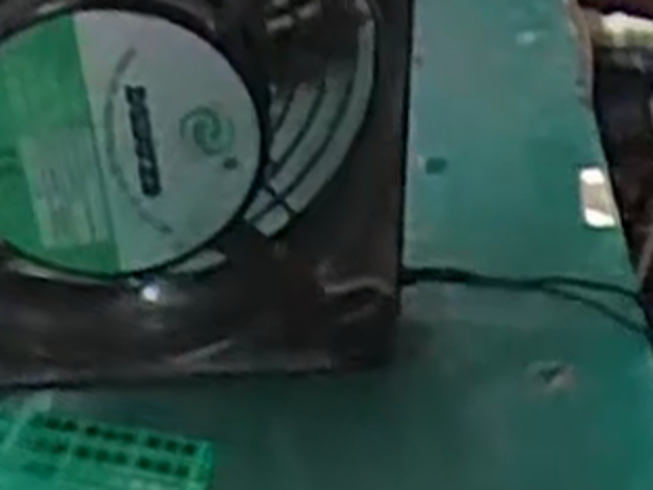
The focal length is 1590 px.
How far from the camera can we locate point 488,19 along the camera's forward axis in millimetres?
501

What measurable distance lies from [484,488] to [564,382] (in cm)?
4.1

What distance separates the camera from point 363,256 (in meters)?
0.34

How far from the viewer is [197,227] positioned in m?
0.33

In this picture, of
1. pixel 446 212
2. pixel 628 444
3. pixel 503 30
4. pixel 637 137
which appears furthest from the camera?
pixel 637 137

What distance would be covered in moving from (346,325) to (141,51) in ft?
0.26

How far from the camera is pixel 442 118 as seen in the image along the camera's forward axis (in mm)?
443

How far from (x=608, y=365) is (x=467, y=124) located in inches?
4.26

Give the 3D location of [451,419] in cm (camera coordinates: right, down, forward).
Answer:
(2.6, 3.6, 33.3)

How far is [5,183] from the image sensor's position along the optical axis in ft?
1.03

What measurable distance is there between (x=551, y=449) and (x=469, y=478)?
0.02 metres

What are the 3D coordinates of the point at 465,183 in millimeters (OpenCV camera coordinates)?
(36, -16, 423)

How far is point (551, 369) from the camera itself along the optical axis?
35.3 cm

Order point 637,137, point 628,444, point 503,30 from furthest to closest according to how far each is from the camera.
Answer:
point 637,137 → point 503,30 → point 628,444

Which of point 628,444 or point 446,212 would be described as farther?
point 446,212

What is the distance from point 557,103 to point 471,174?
0.132 ft

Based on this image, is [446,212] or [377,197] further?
[446,212]

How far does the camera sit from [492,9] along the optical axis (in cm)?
50.8

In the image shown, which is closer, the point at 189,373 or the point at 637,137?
the point at 189,373

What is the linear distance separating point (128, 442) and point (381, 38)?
0.320 feet

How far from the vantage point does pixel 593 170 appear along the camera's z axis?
41.7 centimetres

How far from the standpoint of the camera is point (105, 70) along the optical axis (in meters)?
0.30

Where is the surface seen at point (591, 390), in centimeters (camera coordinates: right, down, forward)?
(5.6, 3.1, 34.6)
